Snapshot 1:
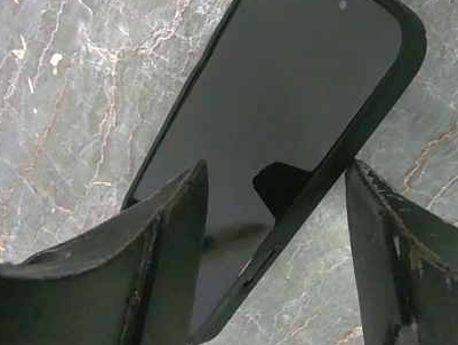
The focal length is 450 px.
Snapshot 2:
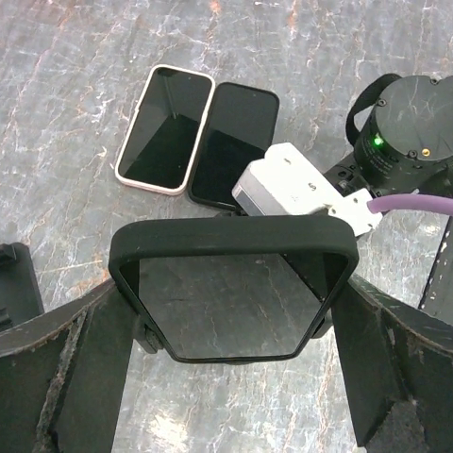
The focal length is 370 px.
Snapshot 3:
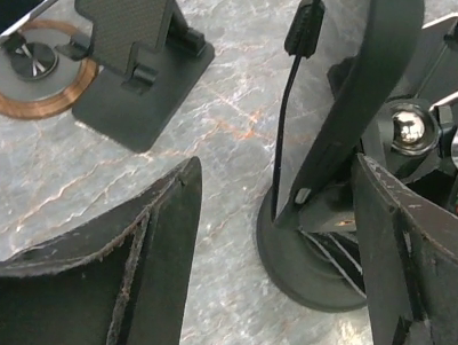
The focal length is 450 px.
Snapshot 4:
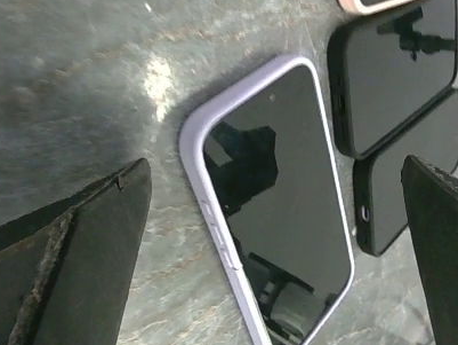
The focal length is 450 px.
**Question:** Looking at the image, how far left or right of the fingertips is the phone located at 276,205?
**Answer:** 0.1 cm to the left

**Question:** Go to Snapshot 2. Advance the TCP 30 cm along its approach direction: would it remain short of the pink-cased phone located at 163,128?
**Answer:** no

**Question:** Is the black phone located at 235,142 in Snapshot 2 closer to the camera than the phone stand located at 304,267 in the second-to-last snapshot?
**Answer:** no

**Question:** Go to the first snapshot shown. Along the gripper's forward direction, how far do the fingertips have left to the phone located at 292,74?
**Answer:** 3.6 cm

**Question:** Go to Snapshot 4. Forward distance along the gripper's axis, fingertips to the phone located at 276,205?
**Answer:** 1.7 cm

